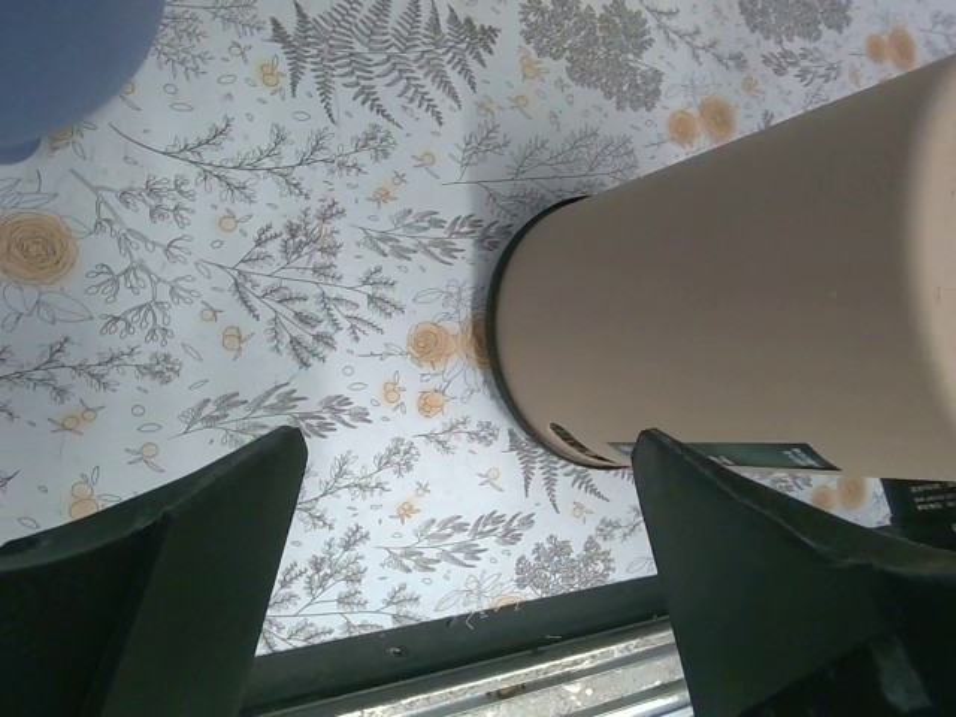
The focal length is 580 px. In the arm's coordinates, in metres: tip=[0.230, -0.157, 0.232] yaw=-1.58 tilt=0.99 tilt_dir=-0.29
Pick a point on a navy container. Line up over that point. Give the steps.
Navy container: pixel (70, 53)
Spot straight below the gripper: (329, 416)
Offset right in the picture ~ -0.120 m
Offset up in the picture ~ 0.150 m
Picture right, in the arm's axes = (cos(yaw), sin(yaw)) = (cos(-1.58), sin(-1.58)) = (-0.009, -1.000)
Picture up, in the arm's axes = (-sin(yaw), cos(yaw)) = (1.000, -0.009)
Move = offset right * picture right + offset up * picture up = -0.120 * (-0.009, -1.000) + 0.150 * (1.000, -0.009) = (0.151, 0.119) m
New position = tip + move = (0.230, -0.157) + (0.151, 0.119) = (0.381, -0.038) m
Length of the move = sqrt(0.151**2 + 0.119**2) = 0.192 m
Lined up before the move (within 0.02 m)? 0.192 >= 0.02, so no
